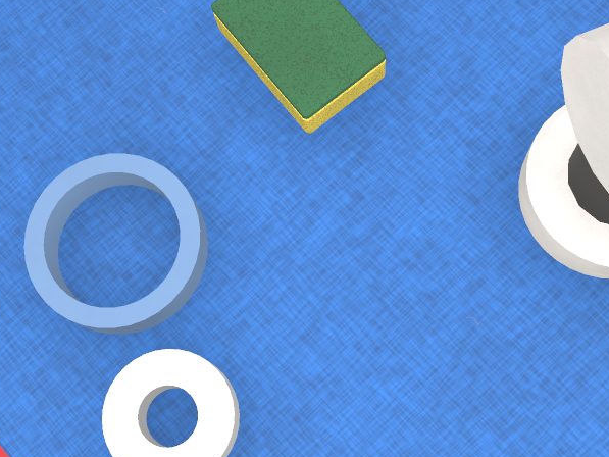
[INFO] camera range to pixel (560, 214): 47.6 centimeters.
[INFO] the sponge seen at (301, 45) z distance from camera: 51.5 centimeters.
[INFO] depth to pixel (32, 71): 55.6 centimeters.
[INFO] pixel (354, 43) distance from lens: 51.3 centimeters.
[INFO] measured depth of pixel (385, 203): 52.0 centimeters.
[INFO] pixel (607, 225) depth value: 47.2 centimeters.
